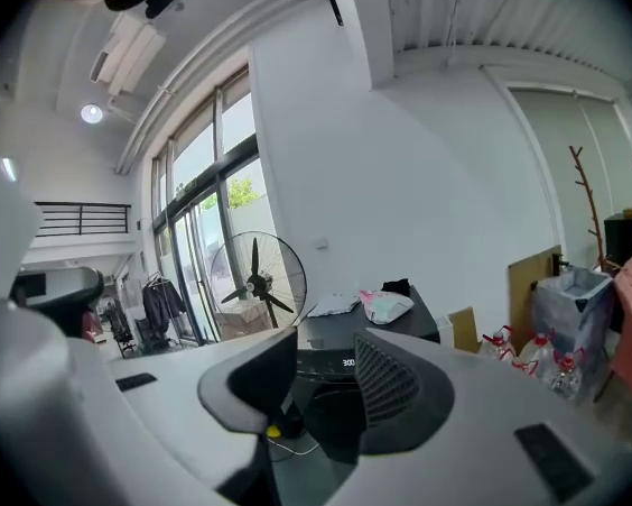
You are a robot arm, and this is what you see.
Looking at this photo, is the surface at (464, 263) farther from the camera than the surface at (178, 181)?
=> No.
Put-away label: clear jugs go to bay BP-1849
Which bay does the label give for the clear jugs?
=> The label says the clear jugs go to bay BP-1849.
I'd like the distance from the camera to the standing fan near (260, 281).
=> The standing fan near (260, 281) sits about 1.46 metres away.
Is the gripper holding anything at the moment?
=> No, its jaws are open and there is nothing held between them.
How far back from the lens is the point near (412, 322)?
=> Somewhere near 0.60 metres.
If you measured from the camera, would the surface at (426, 203) or the surface at (195, 316) be closer?
=> Pretty sure it's the surface at (426, 203).
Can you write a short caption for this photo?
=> A robot's gripper is open in a bright, high-ceilinged room with tall windows and white walls.
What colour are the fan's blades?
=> The fan's blades are black.
